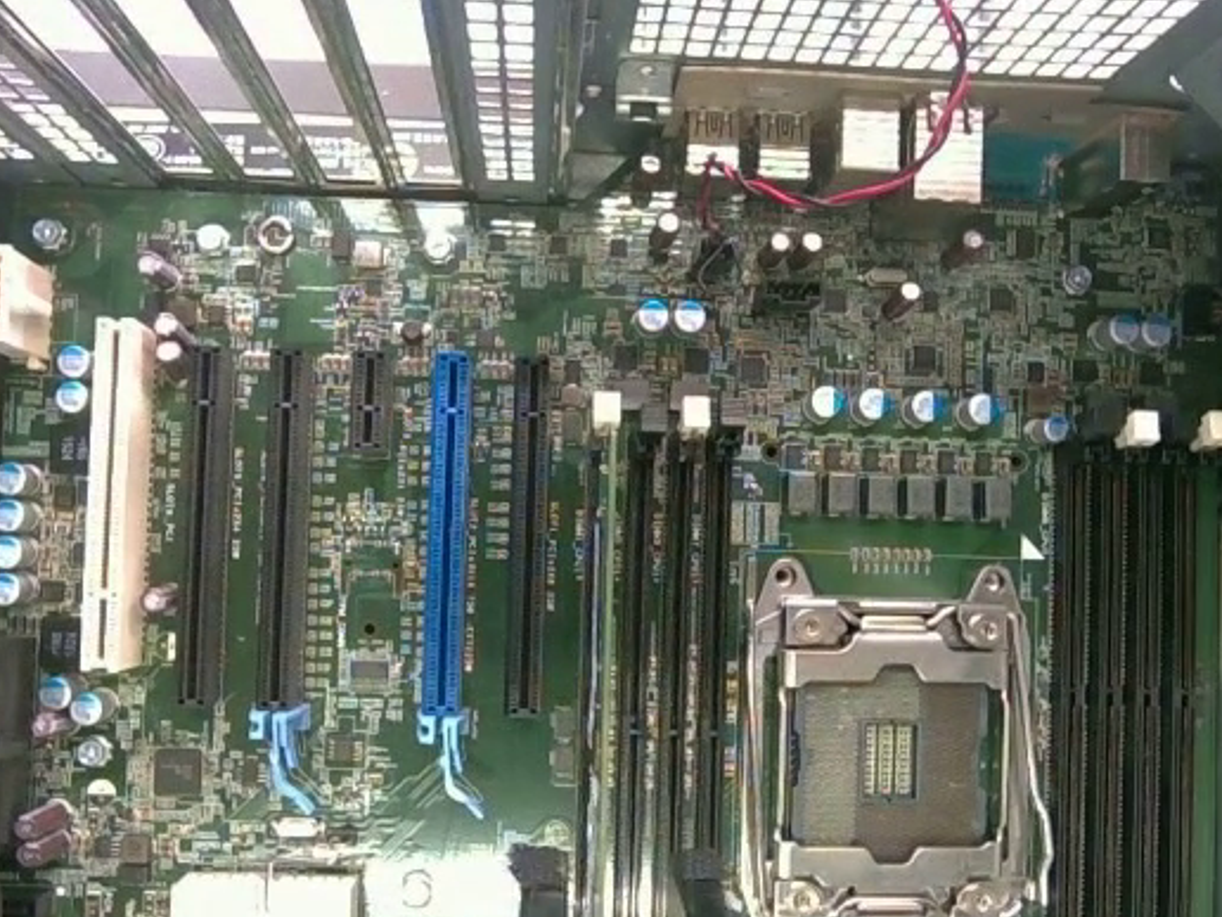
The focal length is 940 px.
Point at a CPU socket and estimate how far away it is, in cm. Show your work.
Location: (891, 764)
Edges: (742, 753), (1033, 763)
Size in the image = √((1033 − 742)² + (763 − 753)²) = 291 px
Physical size ≈ 7.8 cm
Distance from the camera = focal length × physical size ÷ size in the image = 940 × 7.8 ÷ 291 = 25.2 cm
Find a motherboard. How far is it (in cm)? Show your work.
Location: (616, 534)
Edges: (36, 636), (1211, 638)
Size in the image = √((1211 − 36)² + (638 − 636)²) = 1175 px
Physical size ≈ 30.6 cm
Distance from the camera = focal length × physical size ÷ size in the image = 940 × 30.6 ÷ 1175 = 24.5 cm
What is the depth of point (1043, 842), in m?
0.239
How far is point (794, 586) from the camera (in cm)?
24.4
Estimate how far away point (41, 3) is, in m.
0.162
